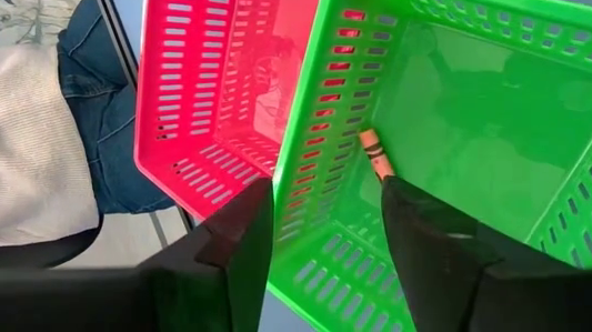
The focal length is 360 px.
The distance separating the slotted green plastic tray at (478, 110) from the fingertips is 0.088 m.
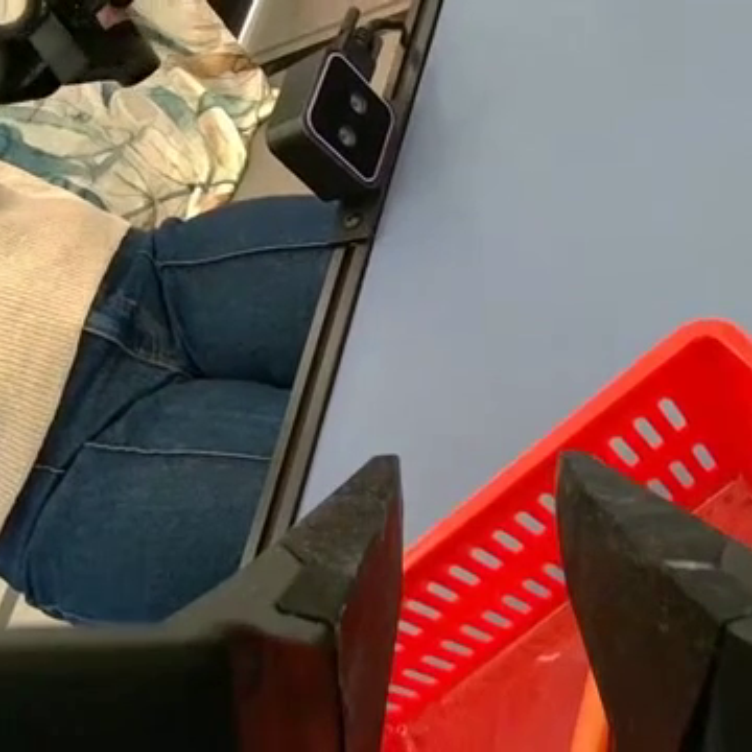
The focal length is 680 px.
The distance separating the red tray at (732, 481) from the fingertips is 0.101 m.
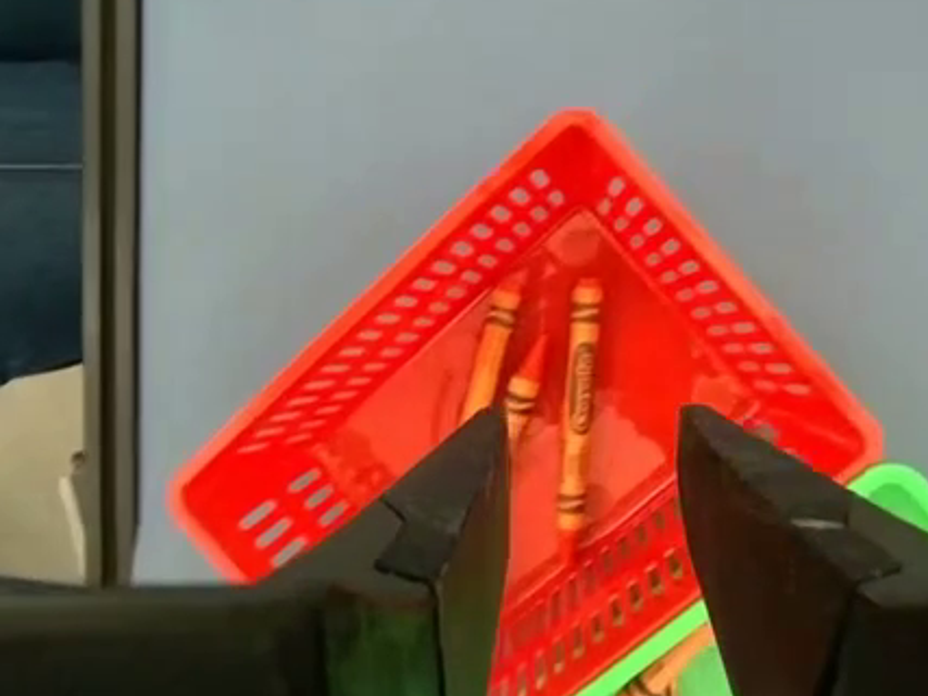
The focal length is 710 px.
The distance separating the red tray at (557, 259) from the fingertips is 0.123 m.
